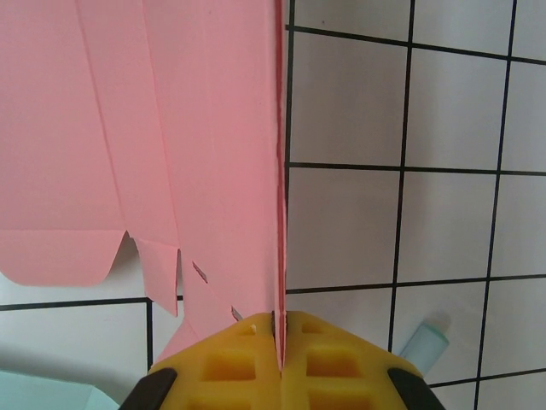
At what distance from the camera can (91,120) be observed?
0.195 meters

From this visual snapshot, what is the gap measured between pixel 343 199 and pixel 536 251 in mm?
213

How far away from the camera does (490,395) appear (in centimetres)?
33.0

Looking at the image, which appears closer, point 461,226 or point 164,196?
point 164,196

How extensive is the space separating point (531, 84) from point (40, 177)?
15.64 inches

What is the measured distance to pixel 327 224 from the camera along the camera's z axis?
26.9 cm

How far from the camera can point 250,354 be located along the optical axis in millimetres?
68

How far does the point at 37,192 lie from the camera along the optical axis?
198 millimetres

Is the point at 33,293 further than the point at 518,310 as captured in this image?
No

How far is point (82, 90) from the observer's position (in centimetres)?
19.1

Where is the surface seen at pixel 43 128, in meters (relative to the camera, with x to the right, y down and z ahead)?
(-0.132, -0.046, 0.193)

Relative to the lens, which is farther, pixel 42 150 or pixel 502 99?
pixel 502 99

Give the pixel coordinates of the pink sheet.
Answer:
(197, 128)

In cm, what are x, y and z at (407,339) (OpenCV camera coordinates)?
(12.0, 11.7, 29.9)

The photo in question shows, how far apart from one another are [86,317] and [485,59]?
37.8cm

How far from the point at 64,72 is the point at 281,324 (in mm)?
196

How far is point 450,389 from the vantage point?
317 millimetres

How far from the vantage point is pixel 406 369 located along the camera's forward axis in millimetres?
62
